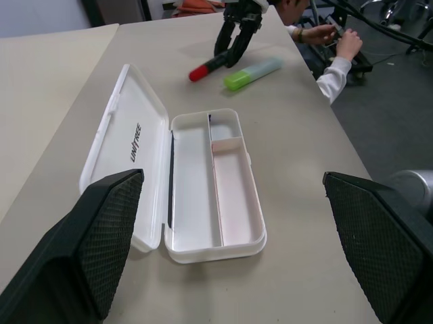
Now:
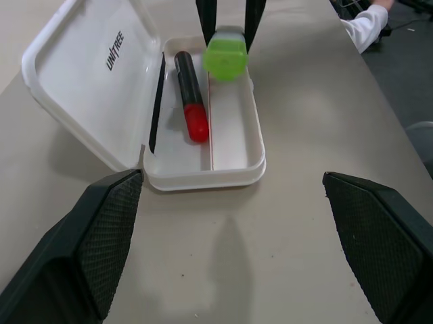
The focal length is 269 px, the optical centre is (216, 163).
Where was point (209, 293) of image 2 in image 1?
out of view
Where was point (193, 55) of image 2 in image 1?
[197, 130]
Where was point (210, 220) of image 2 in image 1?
[223, 288]
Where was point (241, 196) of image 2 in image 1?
[248, 264]
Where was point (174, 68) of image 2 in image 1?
[181, 142]
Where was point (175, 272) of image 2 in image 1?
out of view
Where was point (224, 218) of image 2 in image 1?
[235, 286]
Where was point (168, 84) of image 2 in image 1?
[177, 158]
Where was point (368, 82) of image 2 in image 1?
[349, 148]
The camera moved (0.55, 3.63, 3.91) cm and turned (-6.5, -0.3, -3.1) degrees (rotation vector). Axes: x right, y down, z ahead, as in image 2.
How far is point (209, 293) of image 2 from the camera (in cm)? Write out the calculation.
Same point in image 1: out of view, so can't triangulate
Depth: about 15.1 cm
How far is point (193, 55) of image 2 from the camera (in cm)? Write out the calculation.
Same point in image 1: (197, 130)
Lens distortion: small
With the camera's turn undone = (197, 130) rotated by (6.5, 0.3, 3.1) degrees = (201, 98)
Shift in y = 98 - 55 = 43 px
Pixels from centre = 98 - 163 = -65 px
Depth = (focal length * move down - pixels from centre * move ahead) / shift = (269 * 3.63 - (-65) * 3.91) / 43 = (976.47 - (-254.15)) / 43 = 1230.62 / 43 = 28.6 cm
